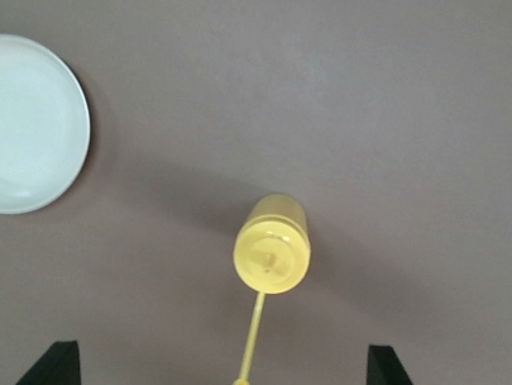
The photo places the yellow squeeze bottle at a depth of 390 millimetres.
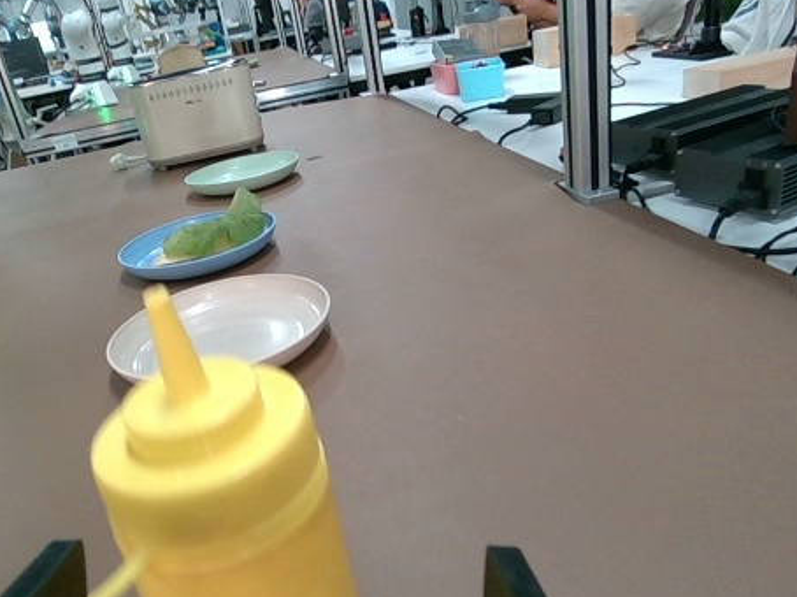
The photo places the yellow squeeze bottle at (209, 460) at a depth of 163 millimetres.
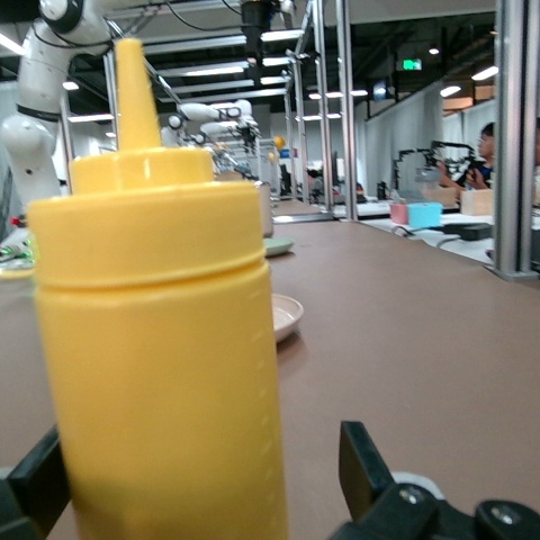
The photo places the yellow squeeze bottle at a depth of 94 millimetres.
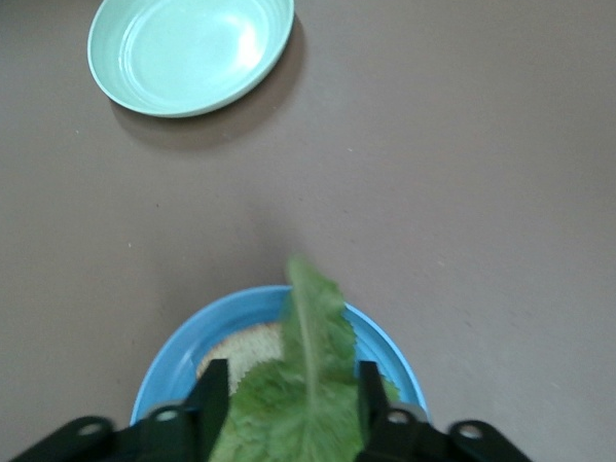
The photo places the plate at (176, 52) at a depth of 370 millimetres.
